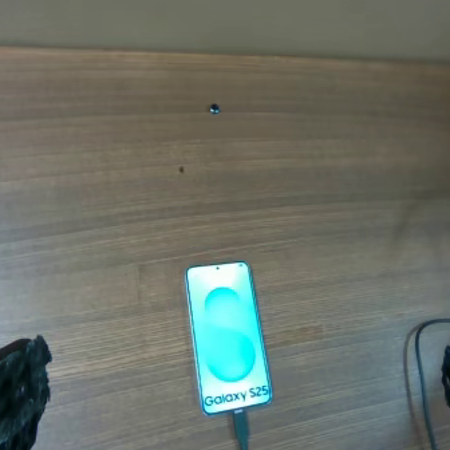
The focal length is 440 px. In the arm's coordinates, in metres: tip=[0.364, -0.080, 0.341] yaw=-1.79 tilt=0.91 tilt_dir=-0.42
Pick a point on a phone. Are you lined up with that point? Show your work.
Phone: at (231, 360)
Going straight down, the gripper lands at: (157, 397)
Gap right in the picture ≈ 0.068 m
Gap up in the picture ≈ 0.035 m
Picture right, in the arm's axes = (cos(yaw), sin(yaw)) = (cos(-1.79), sin(-1.79)) = (-0.217, -0.976)
Picture up, in the arm's axes = (-sin(yaw), cos(yaw)) = (0.976, -0.217)
Move = gap right · picture right + gap up · picture up = 0.068 · (-0.217, -0.976) + 0.035 · (0.976, -0.217) = (0.019, -0.074) m
Target = tip + move = (0.364, -0.080) + (0.019, -0.074) = (0.383, -0.154) m
Length of the move = √(0.019² + (-0.074)²) = 0.076 m
Lined up (within 0.02 m)? 0.076 ≥ 0.02, so no
